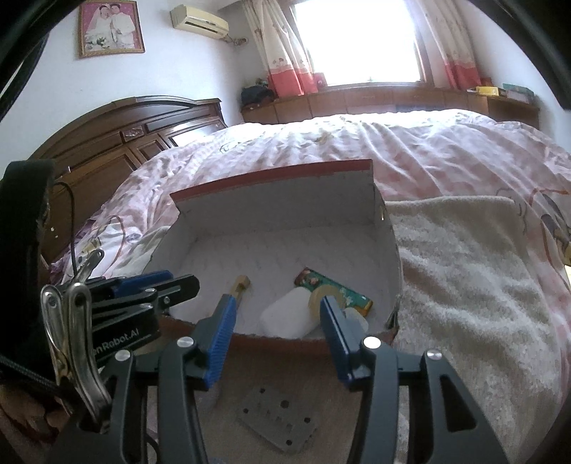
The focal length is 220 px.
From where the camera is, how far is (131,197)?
56.5 cm

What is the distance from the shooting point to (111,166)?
822 mm

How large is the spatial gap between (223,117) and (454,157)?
2.092m

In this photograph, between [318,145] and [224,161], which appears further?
[224,161]

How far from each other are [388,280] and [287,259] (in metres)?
0.116

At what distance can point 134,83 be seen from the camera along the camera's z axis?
0.920 meters

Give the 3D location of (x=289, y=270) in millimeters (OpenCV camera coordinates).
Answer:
(15, 29, 241)

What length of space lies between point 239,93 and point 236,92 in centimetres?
7.0

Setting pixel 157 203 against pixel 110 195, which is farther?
pixel 110 195

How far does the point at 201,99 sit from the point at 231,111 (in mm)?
479

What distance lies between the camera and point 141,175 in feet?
2.069

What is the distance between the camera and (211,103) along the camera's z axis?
1641 mm

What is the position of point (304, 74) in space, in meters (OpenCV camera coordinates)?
(0.328, -1.965, 1.963)

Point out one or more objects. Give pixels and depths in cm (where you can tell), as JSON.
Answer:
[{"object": "red-edged lid", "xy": [285, 228], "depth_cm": 29.2}, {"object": "white plastic container", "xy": [289, 315], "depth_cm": 17.8}, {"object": "grey perforated metal plate", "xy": [278, 420], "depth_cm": 12.7}, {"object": "green printed tube", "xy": [347, 296], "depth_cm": 18.3}, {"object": "cream towel", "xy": [470, 271]}, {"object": "dark wooden headboard", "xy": [118, 150], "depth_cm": 87.5}]

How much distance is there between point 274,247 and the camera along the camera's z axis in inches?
10.74

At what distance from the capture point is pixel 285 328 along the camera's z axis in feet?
0.557

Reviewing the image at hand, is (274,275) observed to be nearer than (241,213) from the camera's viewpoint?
Yes

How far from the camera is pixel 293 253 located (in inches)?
10.13
